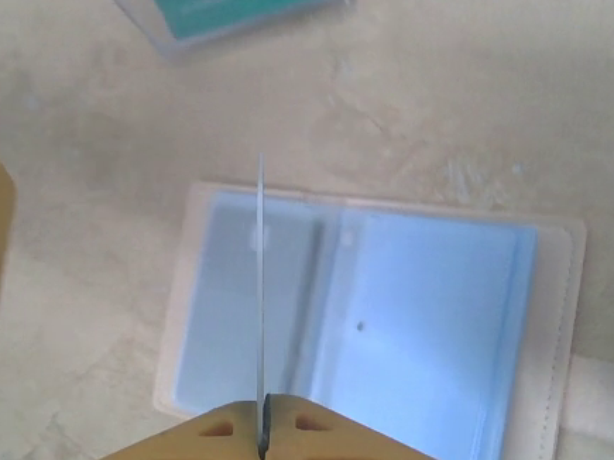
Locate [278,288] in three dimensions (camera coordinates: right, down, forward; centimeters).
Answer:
(-1.2, 2.4, 22.5)

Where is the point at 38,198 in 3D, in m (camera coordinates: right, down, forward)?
(-0.162, -0.019, 0.324)

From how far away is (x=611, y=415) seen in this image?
16.7 cm

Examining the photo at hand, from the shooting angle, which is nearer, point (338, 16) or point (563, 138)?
point (563, 138)

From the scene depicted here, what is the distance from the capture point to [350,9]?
233 millimetres

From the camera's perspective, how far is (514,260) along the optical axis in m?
0.184

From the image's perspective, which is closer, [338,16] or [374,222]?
[374,222]

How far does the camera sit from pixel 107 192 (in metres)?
0.293

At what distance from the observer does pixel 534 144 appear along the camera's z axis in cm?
19.0

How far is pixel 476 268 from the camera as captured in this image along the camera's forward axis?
7.44 inches

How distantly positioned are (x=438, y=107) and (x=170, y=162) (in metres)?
0.133

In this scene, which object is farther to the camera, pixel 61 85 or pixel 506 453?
pixel 61 85

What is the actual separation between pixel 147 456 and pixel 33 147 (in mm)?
315

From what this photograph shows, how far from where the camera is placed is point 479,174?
0.197m

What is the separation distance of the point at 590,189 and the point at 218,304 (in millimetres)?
147

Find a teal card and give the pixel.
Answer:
(263, 299)

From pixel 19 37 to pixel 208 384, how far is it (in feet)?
0.920

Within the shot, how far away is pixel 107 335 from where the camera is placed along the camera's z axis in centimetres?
27.8
